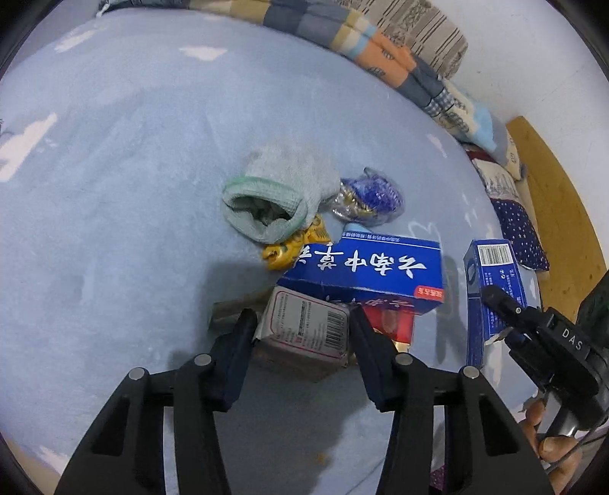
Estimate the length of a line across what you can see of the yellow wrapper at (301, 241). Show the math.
Real span ≈ 4.7 cm
Opposite edges: (266, 263), (325, 227)
Apparent span = √((325 − 266)² + (263 − 227)²) = 69 px
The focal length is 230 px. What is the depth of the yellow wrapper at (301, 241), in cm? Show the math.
Depth = focal length × real span ÷ apparent span = 230 × 4.7 ÷ 69 = 15.7 cm
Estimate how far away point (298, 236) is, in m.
0.149
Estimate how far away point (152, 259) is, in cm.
11.8
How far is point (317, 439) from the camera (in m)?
0.119
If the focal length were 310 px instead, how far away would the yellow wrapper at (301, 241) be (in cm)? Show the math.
Depth = focal length × real span ÷ apparent span = 310 × 4.7 ÷ 69 = 21.1 cm
